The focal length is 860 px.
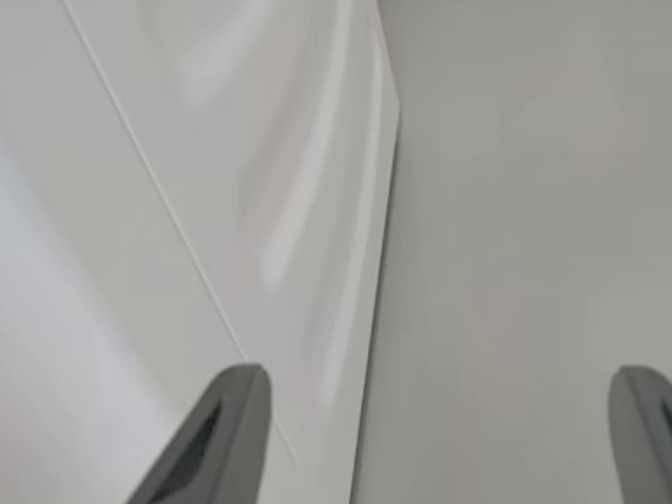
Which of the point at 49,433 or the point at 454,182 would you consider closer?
the point at 49,433

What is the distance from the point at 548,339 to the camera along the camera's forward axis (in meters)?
0.512

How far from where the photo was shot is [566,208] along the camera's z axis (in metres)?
0.588

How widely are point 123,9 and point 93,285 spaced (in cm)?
8.2

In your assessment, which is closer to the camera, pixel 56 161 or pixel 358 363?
pixel 56 161

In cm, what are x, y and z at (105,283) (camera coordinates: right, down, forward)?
(-6.2, 0.9, 23.7)

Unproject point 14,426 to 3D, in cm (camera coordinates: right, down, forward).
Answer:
(-10.3, 5.7, 28.5)

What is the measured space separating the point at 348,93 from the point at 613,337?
0.716 feet

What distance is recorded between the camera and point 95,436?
0.284m

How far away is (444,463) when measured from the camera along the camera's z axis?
0.472 m

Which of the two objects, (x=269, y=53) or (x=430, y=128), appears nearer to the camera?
(x=269, y=53)

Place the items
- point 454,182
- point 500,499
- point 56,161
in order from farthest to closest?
point 454,182 → point 500,499 → point 56,161

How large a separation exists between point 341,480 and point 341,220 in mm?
142

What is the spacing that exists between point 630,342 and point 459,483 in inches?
5.28

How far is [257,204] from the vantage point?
353 millimetres

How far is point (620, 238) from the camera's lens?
55.4cm

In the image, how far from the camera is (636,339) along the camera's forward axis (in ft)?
1.620

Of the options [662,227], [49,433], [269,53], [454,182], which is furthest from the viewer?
[454,182]

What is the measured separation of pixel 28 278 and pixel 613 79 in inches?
21.93

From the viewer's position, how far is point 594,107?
65.2 cm

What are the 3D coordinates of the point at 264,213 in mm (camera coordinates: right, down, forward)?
(-29, -15, 361)

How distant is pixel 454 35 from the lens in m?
0.769

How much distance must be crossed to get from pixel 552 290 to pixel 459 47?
0.986 feet
